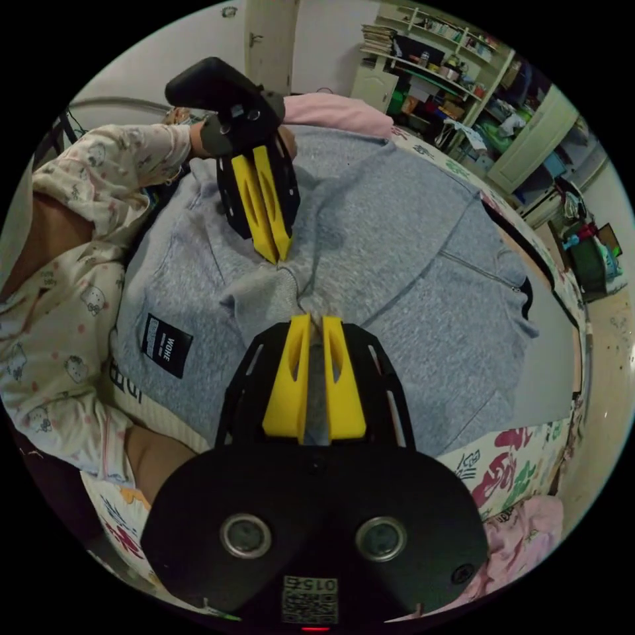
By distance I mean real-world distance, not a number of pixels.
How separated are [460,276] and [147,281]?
675 mm

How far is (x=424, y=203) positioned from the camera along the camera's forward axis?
393 millimetres

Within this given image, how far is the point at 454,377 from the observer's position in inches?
11.51

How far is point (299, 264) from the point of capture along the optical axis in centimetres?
28.6

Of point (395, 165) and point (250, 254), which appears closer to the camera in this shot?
point (250, 254)

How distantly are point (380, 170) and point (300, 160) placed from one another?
0.723 feet

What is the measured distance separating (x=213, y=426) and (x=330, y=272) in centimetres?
32.6

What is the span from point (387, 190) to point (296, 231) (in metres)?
0.292

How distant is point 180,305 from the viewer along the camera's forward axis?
28.2 centimetres

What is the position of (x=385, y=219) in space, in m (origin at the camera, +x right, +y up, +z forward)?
(0.156, 0.217, 0.357)

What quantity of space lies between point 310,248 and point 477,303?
0.397m

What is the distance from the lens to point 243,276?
0.900 feet

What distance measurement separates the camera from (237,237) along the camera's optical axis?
29.8 cm

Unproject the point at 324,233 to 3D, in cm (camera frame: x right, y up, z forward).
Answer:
(2.0, 15.9, 32.8)

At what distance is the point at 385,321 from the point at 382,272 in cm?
8.7

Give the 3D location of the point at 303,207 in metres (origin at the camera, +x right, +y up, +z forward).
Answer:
(-0.019, 0.212, 0.319)

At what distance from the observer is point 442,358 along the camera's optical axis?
0.300m

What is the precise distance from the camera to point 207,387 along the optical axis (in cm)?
26.6

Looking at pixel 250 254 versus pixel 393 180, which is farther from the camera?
pixel 393 180

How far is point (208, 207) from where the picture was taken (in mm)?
301
